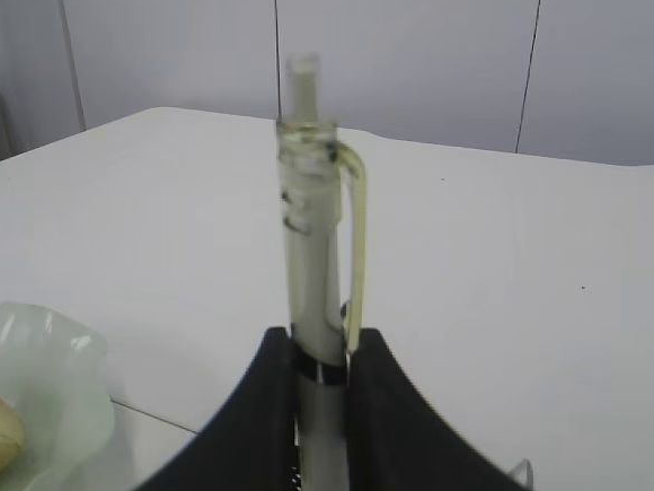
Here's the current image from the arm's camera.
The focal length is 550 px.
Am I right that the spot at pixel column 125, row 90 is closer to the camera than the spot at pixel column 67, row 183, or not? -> no
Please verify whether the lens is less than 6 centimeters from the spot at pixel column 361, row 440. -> no
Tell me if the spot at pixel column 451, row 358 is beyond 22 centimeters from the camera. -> yes
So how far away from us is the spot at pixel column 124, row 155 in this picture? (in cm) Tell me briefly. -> Estimated at 80.6 centimeters.
